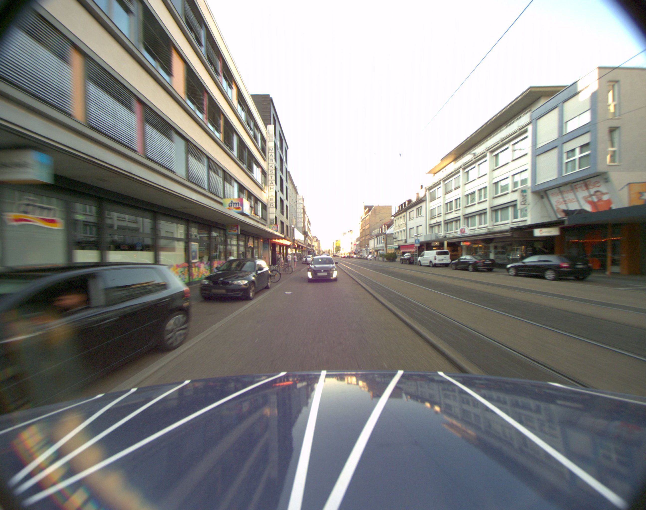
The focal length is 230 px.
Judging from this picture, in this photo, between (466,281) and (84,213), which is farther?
(466,281)

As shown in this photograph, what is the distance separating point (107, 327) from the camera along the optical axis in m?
2.63

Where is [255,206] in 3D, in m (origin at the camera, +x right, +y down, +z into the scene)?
(-6.36, -4.73, 21.04)

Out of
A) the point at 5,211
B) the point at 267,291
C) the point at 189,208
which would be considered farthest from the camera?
the point at 267,291

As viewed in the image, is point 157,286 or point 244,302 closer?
point 157,286

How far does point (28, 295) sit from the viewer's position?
2.20 m

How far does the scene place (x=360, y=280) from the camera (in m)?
13.0

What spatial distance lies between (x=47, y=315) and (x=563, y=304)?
35.8ft

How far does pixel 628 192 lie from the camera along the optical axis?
13.7 m

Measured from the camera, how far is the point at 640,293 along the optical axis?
8.99m

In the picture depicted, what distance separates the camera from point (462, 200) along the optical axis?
27.2 meters

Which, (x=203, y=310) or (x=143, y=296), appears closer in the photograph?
(x=143, y=296)

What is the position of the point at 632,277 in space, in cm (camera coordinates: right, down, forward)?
(1801, 113, 1325)

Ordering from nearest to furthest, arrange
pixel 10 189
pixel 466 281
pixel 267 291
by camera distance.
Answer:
pixel 10 189 → pixel 267 291 → pixel 466 281

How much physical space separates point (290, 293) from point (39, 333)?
7.63 meters

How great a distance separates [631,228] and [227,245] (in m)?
25.2

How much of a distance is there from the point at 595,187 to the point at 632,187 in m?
1.48

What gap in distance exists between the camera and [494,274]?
16944 mm

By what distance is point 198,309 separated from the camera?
7.19 m

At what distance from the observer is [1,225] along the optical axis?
15.1 feet

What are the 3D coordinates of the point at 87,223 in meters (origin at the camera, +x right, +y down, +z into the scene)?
(-9.33, -1.35, 8.94)

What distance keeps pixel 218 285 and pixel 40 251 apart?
12.8 feet

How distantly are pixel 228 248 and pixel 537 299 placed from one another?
15.4 metres
